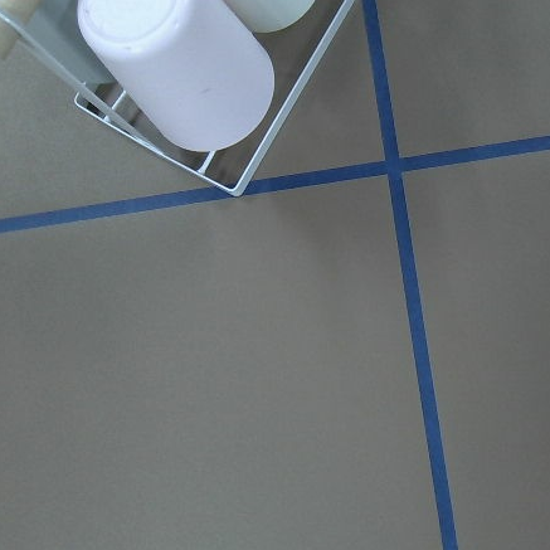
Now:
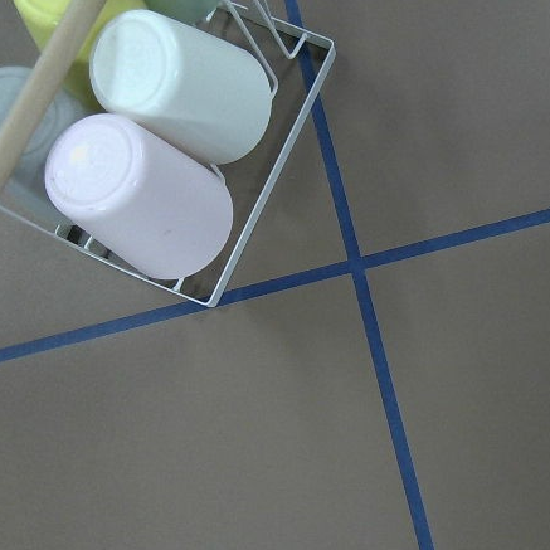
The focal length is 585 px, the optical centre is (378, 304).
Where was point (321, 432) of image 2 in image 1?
[341, 336]
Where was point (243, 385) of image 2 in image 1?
[263, 281]
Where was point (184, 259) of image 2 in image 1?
[218, 128]
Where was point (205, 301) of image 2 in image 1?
[231, 188]
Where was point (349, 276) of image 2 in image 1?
[385, 177]
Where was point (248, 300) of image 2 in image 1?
[276, 192]
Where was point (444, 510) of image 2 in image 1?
[460, 427]
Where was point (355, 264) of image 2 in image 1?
[393, 166]
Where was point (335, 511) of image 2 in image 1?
[348, 417]
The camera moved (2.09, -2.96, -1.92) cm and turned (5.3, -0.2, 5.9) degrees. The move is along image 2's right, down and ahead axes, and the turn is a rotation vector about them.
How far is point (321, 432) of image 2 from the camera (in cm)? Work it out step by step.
Same point in image 1: (341, 336)
Lens distortion: small
With the camera's turn undone = (341, 336) rotated by (-5.3, 0.2, -5.9) degrees = (349, 394)
Disparity in y = 394 − 432 = -38 px
Pixels from centre = 394 − 304 = 90 px
Depth = (focal length × move down − pixels from centre × move ahead) ÷ disparity = (585 × (-2.96) − 90 × (-1.92)) ÷ (-38) = (-1731.6 − (-172.8)) ÷ (-38) = -1558.8 ÷ (-38) = 41.0 cm
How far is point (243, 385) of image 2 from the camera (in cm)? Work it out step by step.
Same point in image 1: (263, 281)
Lens distortion: small
With the camera's turn undone = (263, 281) rotated by (-5.3, 0.2, -5.9) degrees = (266, 347)
Disparity in y = 347 − 385 = -38 px
Pixels from centre = 347 − 304 = 43 px
Depth = (focal length × move down − pixels from centre × move ahead) ÷ disparity = (585 × (-2.96) − 43 × (-1.92)) ÷ (-38) = (-1731.6 − (-82.56)) ÷ (-38) = -1649.04 ÷ (-38) = 43.4 cm
